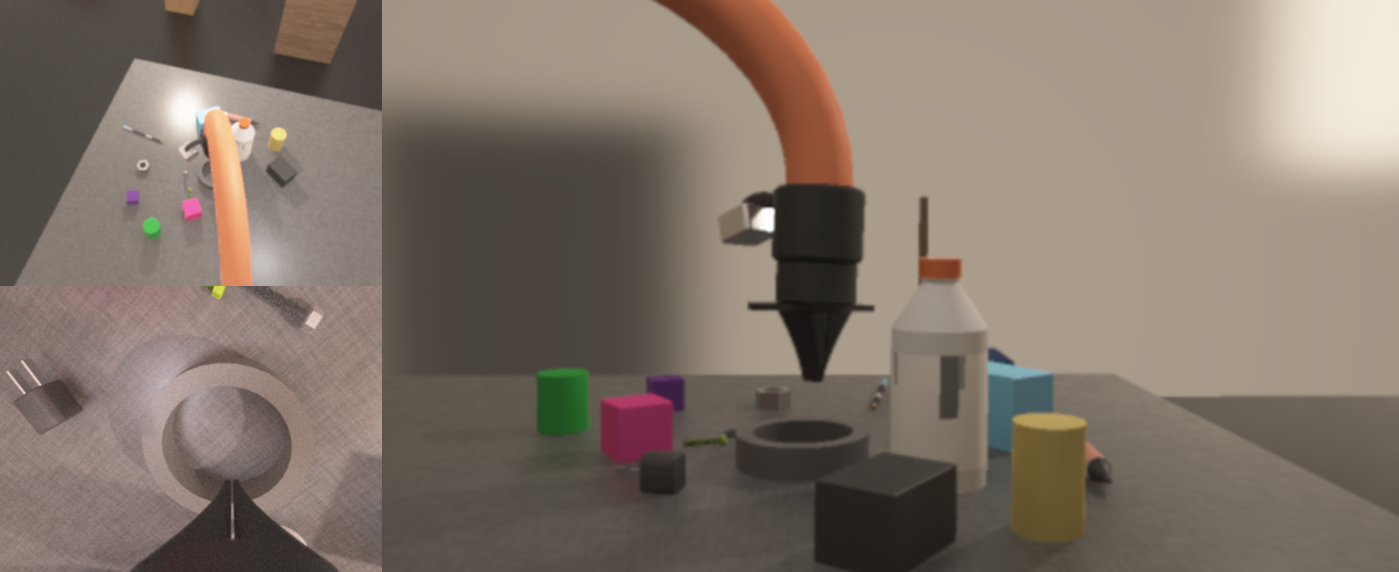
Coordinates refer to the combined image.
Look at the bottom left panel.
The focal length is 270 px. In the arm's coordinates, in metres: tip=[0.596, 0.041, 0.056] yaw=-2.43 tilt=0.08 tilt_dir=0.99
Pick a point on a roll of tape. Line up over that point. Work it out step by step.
Roll of tape: pixel (204, 487)
Where the gripper would land: (238, 438)
Error right in the image ≈ -0.022 m
Error up in the image ≈ -0.030 m
Image right, in the arm's axes = (cos(yaw), sin(yaw)) = (cos(-2.43), sin(-2.43)) = (-0.757, -0.653)
Image up, in the arm's axes = (-sin(yaw), cos(yaw)) = (0.653, -0.757)
Move = error right × image right + error up × image up = -0.022 × (-0.757, -0.653) + (-0.030) × (0.653, -0.757) = (-0.003, 0.037) m
New position = tip + move = (0.596, 0.041) + (-0.003, 0.037) = (0.593, 0.078) m
Distance to move = √((-0.003)² + 0.037²) = 0.037 m
Lined up to begin with (within 0.02 m)? 0.037 ≥ 0.02, so no
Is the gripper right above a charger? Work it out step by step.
Charger: pixel (44, 400)
Where the gripper would land: (238, 438)
Error right in the image ≈ -0.112 m
Error up in the image ≈ 0.034 m
Image right, in the arm's axes = (cos(yaw), sin(yaw)) = (cos(-2.43), sin(-2.43)) = (-0.757, -0.653)
Image up, in the arm's axes = (-sin(yaw), cos(yaw)) = (0.653, -0.757)
Move = error right × image right + error up × image up = -0.112 × (-0.757, -0.653) + 0.034 × (0.653, -0.757) = (0.107, 0.047) m
New position = tip + move = (0.596, 0.041) + (0.107, 0.047) = (0.703, 0.088) m
Distance to move = √(0.107² + 0.047²) = 0.117 m
Lined up (within 0.02 m)? 0.117 ≥ 0.02, so no
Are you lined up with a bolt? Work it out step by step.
Bolt: pixel (284, 303)
Where the gripper would land: (238, 438)
Error right in the image ≈ 0.026 m
Error up in the image ≈ 0.083 m
Image right, in the arm's axes = (cos(yaw), sin(yaw)) = (cos(-2.43), sin(-2.43)) = (-0.757, -0.653)
Image up, in the arm's axes = (-sin(yaw), cos(yaw)) = (0.653, -0.757)
Move = error right × image right + error up × image up = 0.026 × (-0.757, -0.653) + 0.083 × (0.653, -0.757) = (0.035, -0.080) m
New position = tip + move = (0.596, 0.041) + (0.035, -0.080) = (0.631, -0.039) m
Distance to move = √(0.035² + (-0.080)²) = 0.087 m
Lined up (within 0.02 m)? 0.087 ≥ 0.02, so no
